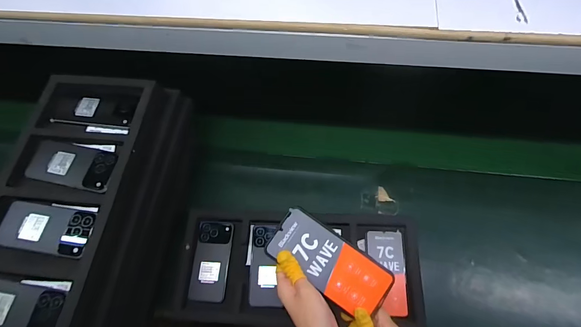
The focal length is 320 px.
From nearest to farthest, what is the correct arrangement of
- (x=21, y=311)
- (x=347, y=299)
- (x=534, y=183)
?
(x=347, y=299) → (x=21, y=311) → (x=534, y=183)

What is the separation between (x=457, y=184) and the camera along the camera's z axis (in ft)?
2.415

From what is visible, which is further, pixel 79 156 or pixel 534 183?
pixel 534 183

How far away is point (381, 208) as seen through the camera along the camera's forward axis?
74.5 centimetres

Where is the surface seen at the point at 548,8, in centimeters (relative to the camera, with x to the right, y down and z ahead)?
(38.3, -22.9, 46.0)

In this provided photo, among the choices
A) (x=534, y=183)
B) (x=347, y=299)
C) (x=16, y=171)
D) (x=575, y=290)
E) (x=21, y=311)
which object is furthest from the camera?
(x=534, y=183)

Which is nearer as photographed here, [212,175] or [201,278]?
[201,278]

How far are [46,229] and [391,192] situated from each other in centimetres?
67.9

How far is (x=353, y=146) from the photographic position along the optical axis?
0.904m

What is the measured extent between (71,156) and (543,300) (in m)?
0.974

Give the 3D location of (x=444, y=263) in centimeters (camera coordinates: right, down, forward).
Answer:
(33.9, 21.9, 69.0)

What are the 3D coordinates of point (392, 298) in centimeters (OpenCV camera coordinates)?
(20.0, 26.4, 61.6)

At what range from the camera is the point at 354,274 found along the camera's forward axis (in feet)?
1.363

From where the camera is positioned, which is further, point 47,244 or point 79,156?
point 79,156

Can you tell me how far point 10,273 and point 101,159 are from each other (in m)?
0.211

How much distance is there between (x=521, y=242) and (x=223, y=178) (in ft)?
2.287

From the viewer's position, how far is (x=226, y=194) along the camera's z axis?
2.515 feet

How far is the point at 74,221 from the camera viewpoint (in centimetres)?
52.2

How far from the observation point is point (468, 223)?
0.711 meters

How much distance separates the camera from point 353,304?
41.2 centimetres

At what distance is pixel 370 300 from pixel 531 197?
55.6cm

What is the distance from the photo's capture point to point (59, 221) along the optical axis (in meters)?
0.521

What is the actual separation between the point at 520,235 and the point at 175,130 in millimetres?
795
